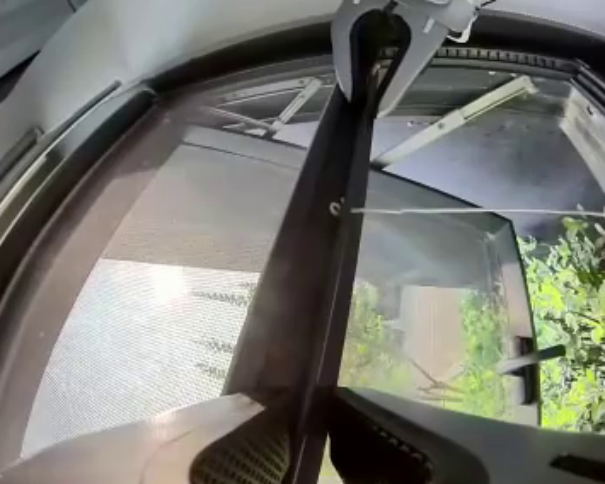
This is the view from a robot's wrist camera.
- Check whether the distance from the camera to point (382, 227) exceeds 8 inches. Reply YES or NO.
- YES
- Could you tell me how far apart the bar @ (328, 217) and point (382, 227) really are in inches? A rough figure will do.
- approximately 14 inches
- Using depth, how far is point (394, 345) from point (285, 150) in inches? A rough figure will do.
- approximately 16 inches
